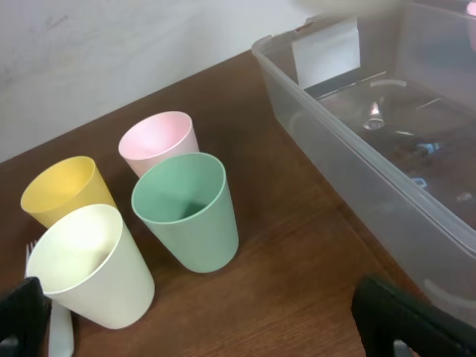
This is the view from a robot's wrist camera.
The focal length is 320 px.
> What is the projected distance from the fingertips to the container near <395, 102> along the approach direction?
11.7 inches
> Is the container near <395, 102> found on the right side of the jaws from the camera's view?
Yes
